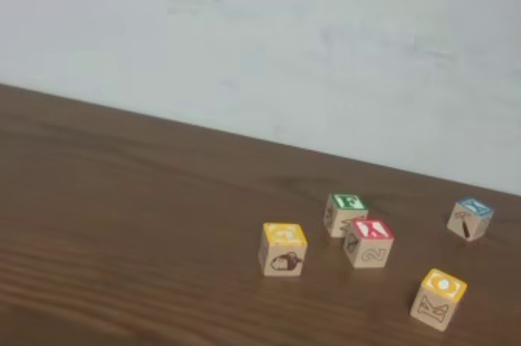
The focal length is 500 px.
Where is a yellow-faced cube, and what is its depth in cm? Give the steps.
Location: (444, 289)
Opposite edges: (425, 323), (449, 275)
Size in the image = sqrt((449 - 425)**2 + (323 - 275)**2) = 54 px
Actual size ~ 4.1 cm
Distance = focal length * actual size / size in the image = 500 * 4.1 / 54 = 38.0 cm
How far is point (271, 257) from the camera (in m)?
0.38
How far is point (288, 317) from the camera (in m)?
0.35
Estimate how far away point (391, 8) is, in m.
0.53
